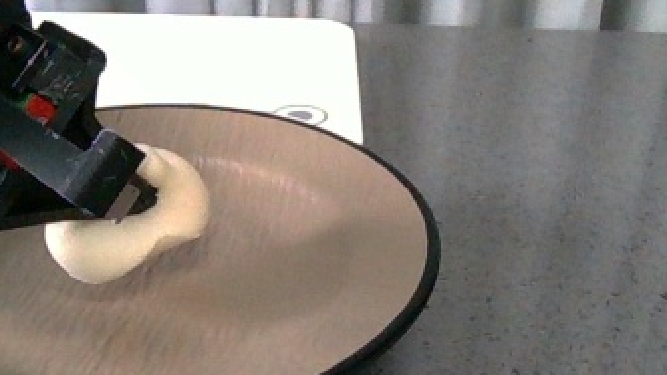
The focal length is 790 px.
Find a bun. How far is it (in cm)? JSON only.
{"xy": [139, 233], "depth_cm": 28.7}
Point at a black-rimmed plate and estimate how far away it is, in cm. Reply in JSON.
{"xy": [306, 280], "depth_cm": 30.0}
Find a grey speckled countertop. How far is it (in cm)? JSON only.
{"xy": [622, 241], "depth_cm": 38.3}
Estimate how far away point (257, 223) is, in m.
0.344
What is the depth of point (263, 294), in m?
0.303
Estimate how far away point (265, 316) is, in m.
0.285
